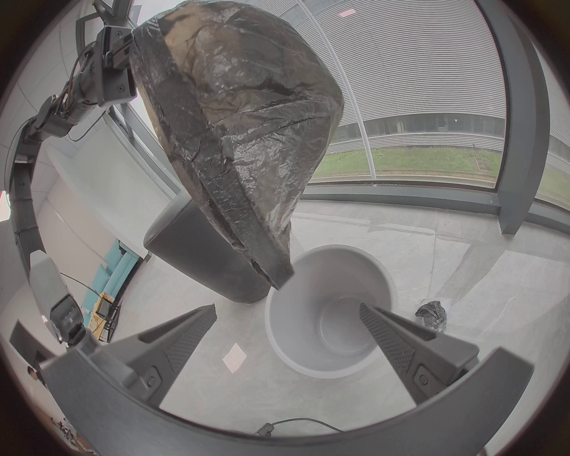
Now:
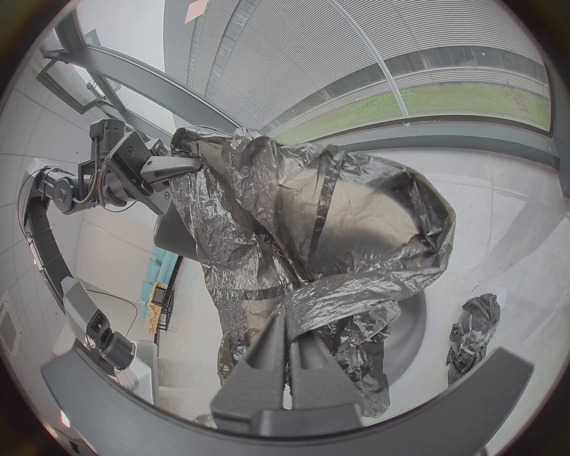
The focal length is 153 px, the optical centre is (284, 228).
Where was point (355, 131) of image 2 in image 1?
[330, 183]
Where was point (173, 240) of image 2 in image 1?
[168, 245]
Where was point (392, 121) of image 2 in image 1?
[361, 181]
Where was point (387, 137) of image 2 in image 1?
[356, 192]
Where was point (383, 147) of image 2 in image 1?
[351, 200]
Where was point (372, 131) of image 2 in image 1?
[344, 186]
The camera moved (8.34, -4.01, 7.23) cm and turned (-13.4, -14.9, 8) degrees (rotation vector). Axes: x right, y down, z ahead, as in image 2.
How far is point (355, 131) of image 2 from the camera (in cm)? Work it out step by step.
In image 1: (330, 183)
Lens distortion: too large to triangulate
Depth by eye ≈ 52.2 cm
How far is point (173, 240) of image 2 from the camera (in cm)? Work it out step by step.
In image 1: (168, 245)
Lens distortion: too large to triangulate
Depth by eye ≈ 34.3 cm
